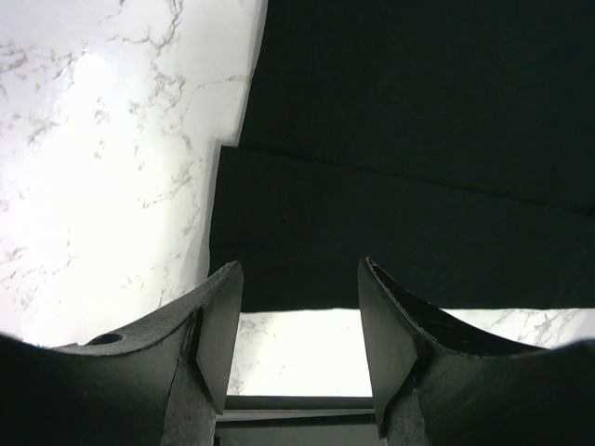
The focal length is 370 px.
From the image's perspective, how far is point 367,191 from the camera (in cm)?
28.6

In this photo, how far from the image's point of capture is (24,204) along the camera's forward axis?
8.09 inches

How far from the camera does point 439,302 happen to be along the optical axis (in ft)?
1.198

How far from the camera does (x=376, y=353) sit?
114 mm

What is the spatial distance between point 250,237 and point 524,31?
26.8 centimetres

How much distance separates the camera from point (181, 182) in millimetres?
233

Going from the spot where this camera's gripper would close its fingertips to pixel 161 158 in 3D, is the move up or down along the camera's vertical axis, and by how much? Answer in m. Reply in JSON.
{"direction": "up", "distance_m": 0.059}

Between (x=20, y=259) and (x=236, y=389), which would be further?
(x=236, y=389)

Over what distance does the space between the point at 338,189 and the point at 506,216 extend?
0.618ft

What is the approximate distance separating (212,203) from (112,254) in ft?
0.235

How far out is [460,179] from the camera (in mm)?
317

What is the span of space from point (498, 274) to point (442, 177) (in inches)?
5.78

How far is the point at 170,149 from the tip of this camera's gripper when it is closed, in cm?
12.7

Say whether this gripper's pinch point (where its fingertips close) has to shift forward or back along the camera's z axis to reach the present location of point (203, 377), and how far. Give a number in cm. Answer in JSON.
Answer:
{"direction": "back", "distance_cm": 5.8}

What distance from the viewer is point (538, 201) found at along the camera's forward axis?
364mm

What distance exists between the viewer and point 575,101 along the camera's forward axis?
0.333m

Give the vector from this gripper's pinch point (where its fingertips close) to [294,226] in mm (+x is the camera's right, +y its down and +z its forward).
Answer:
(-5, -17, 124)

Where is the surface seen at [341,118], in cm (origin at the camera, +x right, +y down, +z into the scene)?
(2.7, -7.5, 25.6)

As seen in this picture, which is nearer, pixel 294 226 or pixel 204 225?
pixel 204 225

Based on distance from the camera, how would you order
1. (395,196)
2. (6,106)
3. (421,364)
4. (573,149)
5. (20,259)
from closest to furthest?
(421,364) < (6,106) < (20,259) < (395,196) < (573,149)

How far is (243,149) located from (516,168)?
0.257 metres

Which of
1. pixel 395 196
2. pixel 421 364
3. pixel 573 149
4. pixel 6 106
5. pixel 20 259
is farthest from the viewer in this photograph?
pixel 573 149

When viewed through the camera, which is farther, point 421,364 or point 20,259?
point 20,259

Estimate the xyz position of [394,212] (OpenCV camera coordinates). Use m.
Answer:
(0.076, -0.010, 0.303)

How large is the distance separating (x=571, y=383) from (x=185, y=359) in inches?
2.70

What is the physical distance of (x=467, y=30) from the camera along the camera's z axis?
26.6cm

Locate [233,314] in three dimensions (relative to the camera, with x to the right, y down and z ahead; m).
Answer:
(-0.025, 0.032, 0.130)
